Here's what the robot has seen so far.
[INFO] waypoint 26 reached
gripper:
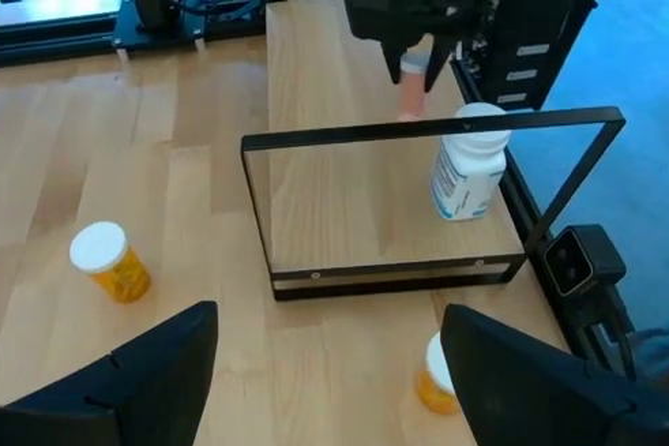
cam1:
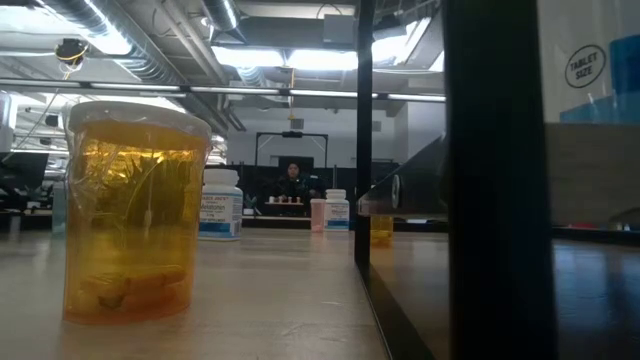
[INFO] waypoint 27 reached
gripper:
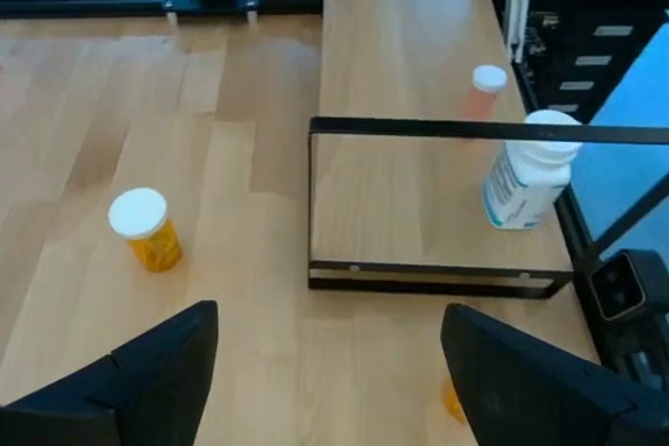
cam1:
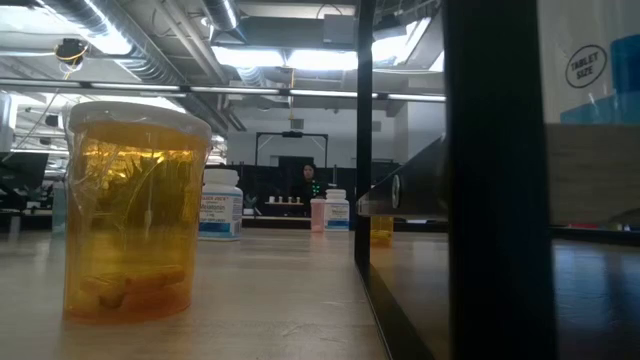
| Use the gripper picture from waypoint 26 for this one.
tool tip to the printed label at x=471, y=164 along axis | 217 mm. |
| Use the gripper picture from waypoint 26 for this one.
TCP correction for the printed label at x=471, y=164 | 117 mm to the right and 6 mm up. |
